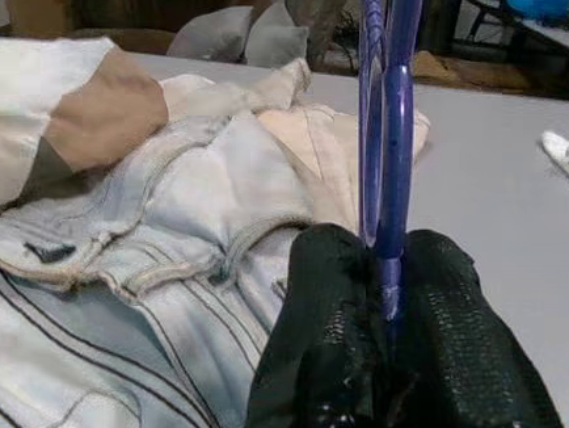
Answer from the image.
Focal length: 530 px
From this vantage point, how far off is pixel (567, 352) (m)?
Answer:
0.283 metres
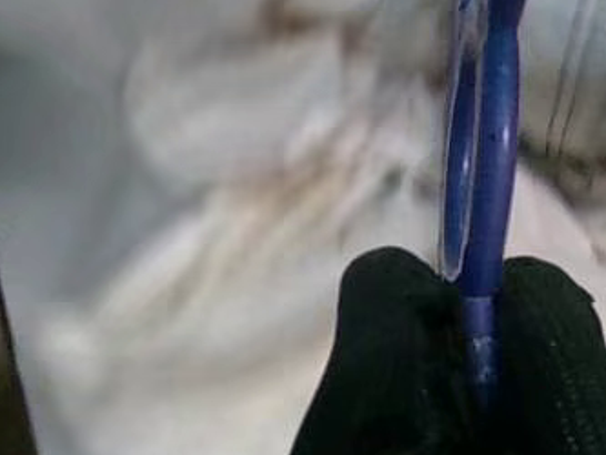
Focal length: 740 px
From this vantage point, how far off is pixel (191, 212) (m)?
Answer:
0.305 metres
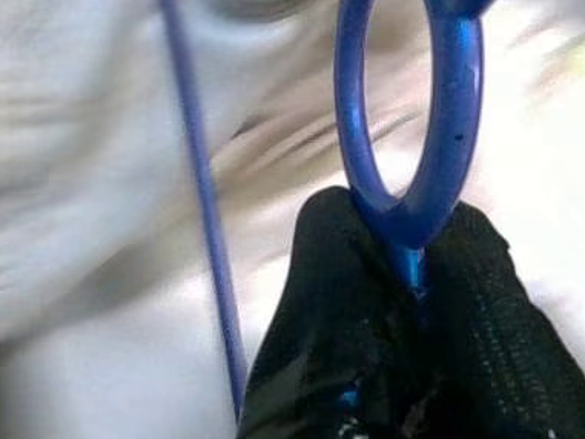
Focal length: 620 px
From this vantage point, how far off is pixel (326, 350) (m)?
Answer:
0.062 metres
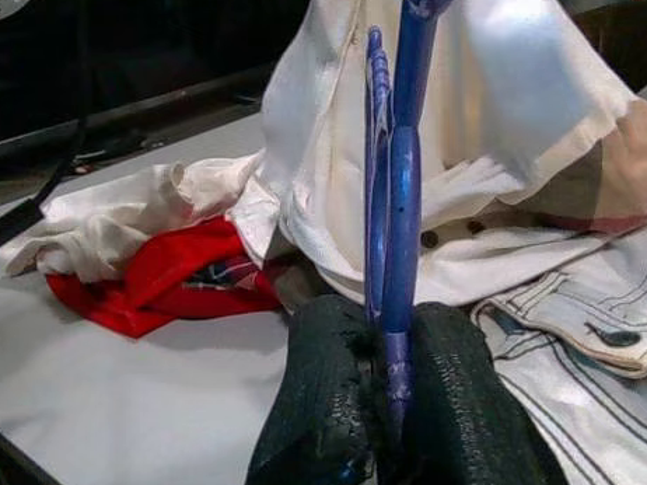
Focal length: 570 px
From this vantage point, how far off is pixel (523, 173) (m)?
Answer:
0.309 metres
